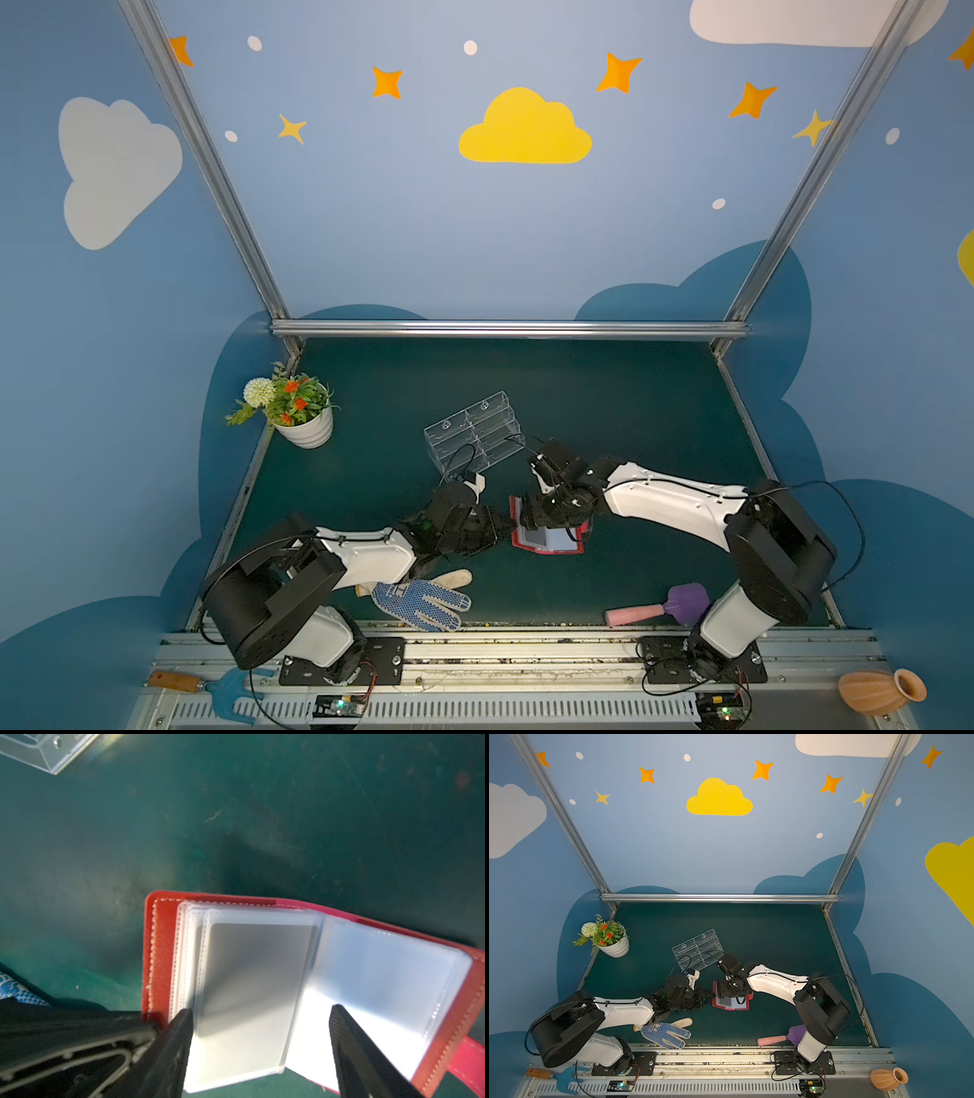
Operator: What is the Euclidean distance between point (398,862) and the card at (257,974)?
Robot: 3.2 inches
Operator: How far back from the lens is the card at (257,974)?
Robot: 3.7 inches
Operator: What is the depth value of point (174,1025)?
Robot: 3.3 inches
Operator: Point (216,1077): how much farther than point (402,788)?
Robot: 0.9 inches
Operator: Point (140,800) and point (174,1025): distance?
Robot: 4.8 inches
Operator: i need the depth for point (69,903)
Robot: 6.7 inches
